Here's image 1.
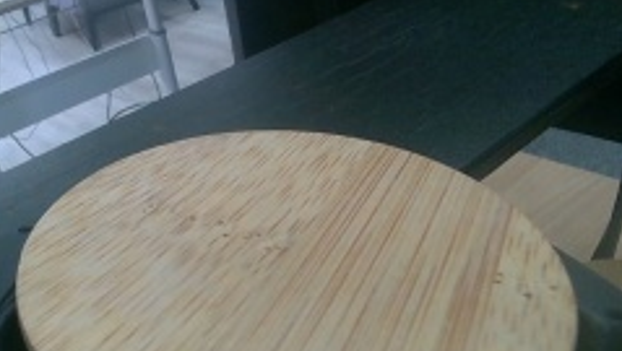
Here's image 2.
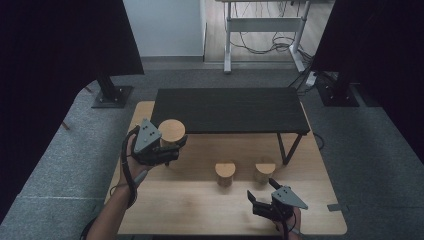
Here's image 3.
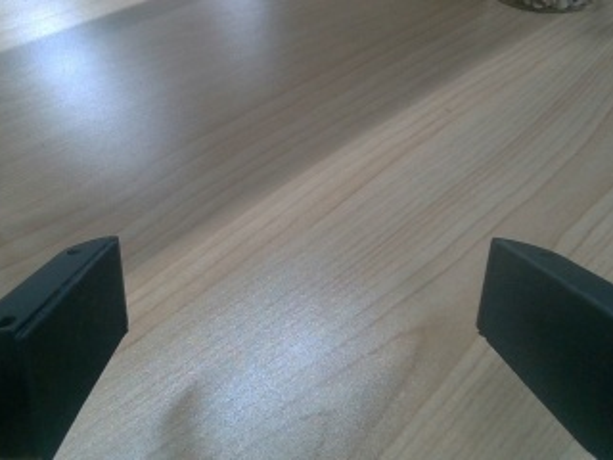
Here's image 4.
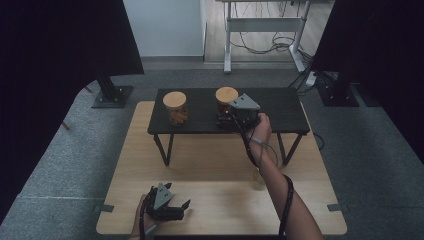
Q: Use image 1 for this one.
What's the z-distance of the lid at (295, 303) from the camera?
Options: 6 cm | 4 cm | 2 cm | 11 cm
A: 6 cm
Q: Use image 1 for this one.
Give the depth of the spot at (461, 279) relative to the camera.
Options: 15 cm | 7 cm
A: 7 cm
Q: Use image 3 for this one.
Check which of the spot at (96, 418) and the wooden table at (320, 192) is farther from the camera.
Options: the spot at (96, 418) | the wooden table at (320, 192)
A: the wooden table at (320, 192)
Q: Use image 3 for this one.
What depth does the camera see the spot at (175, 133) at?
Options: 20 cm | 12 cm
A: 20 cm
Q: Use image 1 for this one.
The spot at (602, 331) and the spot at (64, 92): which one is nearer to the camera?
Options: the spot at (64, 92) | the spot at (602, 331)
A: the spot at (602, 331)
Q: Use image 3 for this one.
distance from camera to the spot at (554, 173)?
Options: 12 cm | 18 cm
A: 18 cm
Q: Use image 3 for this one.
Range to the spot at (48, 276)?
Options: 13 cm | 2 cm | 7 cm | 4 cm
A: 7 cm
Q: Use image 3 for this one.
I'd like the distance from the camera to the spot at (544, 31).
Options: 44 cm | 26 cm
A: 26 cm
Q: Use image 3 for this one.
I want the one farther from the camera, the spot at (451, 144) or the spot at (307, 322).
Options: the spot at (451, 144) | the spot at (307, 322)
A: the spot at (451, 144)
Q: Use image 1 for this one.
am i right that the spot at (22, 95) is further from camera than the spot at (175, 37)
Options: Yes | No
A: No
